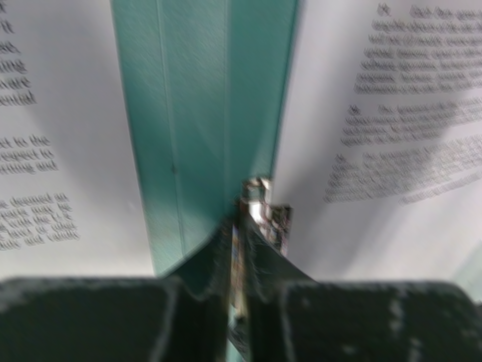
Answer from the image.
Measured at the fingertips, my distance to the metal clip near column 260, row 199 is 1.6 centimetres.
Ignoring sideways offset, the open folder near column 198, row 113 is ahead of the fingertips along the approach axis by 0.9 centimetres.
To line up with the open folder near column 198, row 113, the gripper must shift left.
